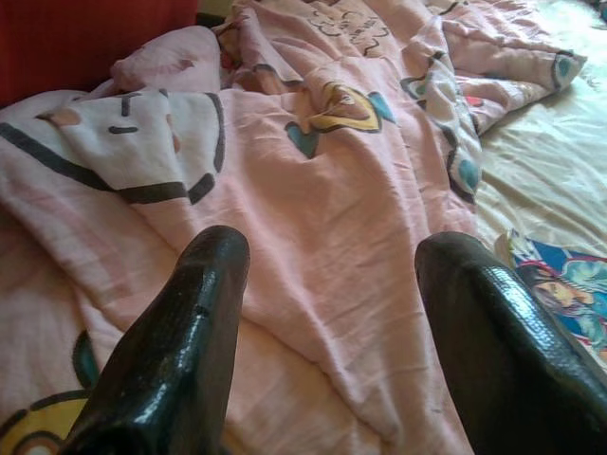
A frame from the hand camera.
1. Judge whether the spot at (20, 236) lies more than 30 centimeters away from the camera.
no
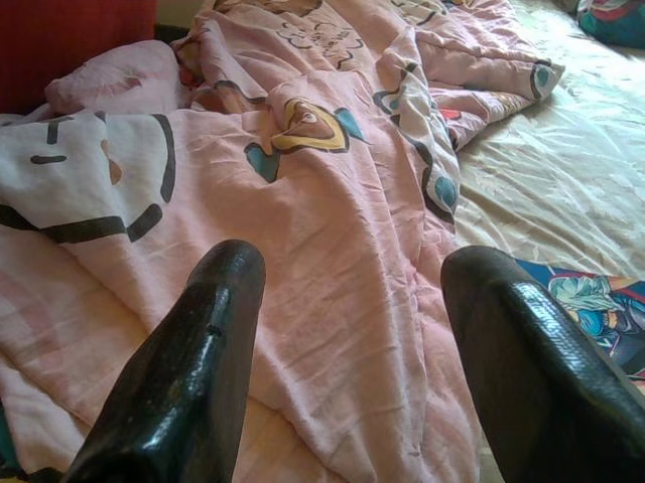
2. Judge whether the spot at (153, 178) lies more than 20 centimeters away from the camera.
yes
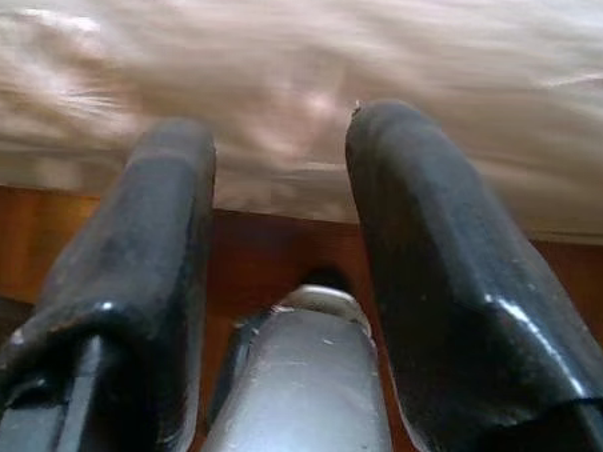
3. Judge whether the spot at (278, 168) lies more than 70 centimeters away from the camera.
no
